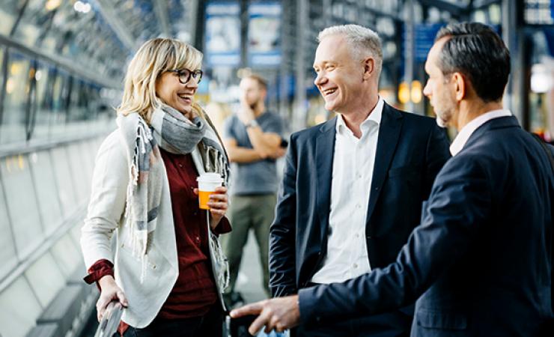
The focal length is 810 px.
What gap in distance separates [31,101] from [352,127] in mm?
9092

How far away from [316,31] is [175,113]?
4140 cm

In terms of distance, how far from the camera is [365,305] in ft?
7.42

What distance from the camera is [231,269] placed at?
6.64 meters

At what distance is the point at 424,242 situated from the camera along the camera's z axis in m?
2.19

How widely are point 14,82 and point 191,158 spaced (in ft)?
24.2

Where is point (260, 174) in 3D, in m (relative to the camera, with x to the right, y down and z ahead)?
(-0.13, 0.05, 6.73)

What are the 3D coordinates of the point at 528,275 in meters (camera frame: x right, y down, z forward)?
(0.69, 0.29, 2.21)

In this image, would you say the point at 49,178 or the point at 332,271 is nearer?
the point at 332,271

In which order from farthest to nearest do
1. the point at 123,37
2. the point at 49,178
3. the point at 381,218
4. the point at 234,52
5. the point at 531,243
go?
the point at 123,37 → the point at 234,52 → the point at 49,178 → the point at 381,218 → the point at 531,243

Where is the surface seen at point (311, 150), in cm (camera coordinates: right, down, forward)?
(14, -7, 321)

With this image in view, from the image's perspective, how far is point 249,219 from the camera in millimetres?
6715

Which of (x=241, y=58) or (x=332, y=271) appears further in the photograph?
(x=241, y=58)

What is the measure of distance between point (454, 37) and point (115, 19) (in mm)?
19060

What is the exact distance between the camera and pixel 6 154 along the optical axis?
8234 mm

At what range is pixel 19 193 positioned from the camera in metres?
8.60

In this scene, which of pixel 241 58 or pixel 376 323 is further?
pixel 241 58

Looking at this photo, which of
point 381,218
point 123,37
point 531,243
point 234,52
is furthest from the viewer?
point 123,37

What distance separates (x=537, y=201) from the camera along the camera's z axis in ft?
7.30

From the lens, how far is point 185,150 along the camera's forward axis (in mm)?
3207

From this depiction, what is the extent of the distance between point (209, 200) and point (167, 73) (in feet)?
1.75

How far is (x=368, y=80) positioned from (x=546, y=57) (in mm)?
17880

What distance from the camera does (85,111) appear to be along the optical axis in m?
22.6
